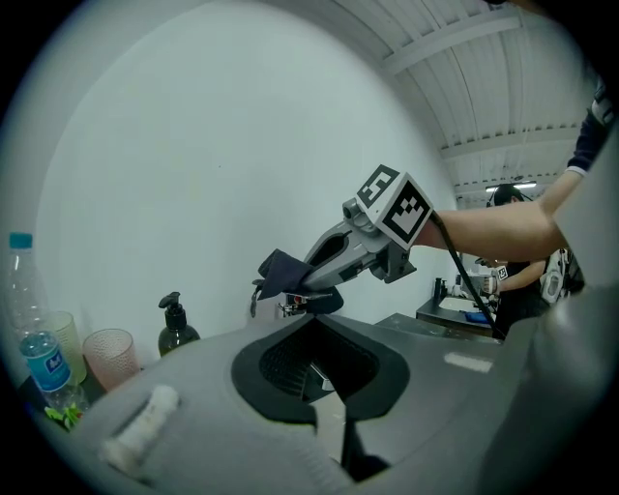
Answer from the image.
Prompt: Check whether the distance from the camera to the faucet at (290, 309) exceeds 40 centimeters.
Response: No.

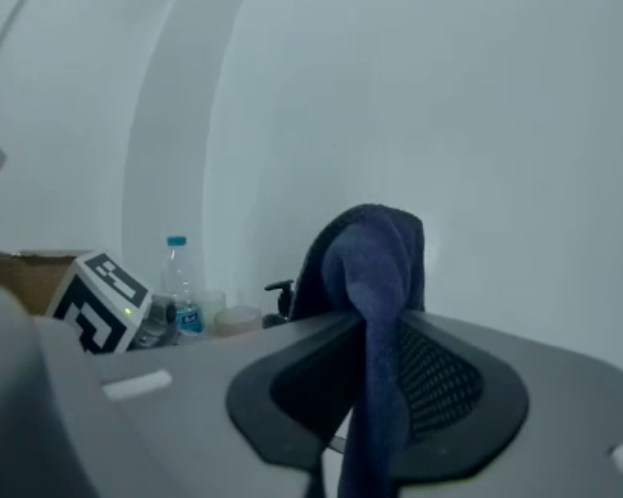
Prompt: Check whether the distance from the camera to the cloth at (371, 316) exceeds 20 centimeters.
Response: No.

